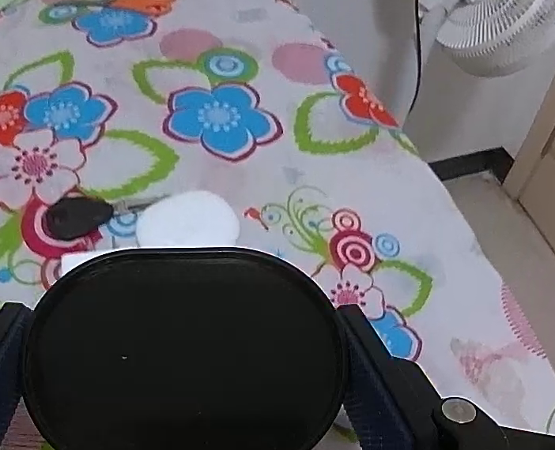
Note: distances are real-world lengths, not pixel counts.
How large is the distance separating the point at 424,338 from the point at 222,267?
0.542ft

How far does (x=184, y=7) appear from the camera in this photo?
1.417ft

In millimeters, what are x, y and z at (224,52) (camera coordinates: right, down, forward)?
(-41, -143, 386)

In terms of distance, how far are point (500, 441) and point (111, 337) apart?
0.084 meters

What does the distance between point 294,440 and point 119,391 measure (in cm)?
3.9

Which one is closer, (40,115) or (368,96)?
(40,115)

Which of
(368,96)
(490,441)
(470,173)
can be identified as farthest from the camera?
(470,173)

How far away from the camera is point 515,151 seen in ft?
4.298

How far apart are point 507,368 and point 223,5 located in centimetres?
39.6

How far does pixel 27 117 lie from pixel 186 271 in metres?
0.271

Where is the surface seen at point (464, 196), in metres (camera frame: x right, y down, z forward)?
(0.546, -0.071, 1.341)

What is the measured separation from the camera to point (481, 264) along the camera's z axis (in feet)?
0.907

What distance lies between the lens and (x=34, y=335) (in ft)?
0.327

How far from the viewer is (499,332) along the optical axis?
9.77 inches

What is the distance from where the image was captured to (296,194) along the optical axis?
11.56 inches

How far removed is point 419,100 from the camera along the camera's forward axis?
1.062m

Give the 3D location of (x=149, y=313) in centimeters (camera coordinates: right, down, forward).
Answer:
(-2.9, 2.1, 10.7)

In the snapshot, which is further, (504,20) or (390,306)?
(504,20)

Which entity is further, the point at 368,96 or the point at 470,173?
the point at 470,173

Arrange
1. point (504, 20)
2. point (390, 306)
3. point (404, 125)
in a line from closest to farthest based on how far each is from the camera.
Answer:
point (390, 306) → point (504, 20) → point (404, 125)

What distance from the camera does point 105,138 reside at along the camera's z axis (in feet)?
1.009

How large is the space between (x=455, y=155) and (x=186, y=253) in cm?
129.9

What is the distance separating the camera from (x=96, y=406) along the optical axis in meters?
0.096
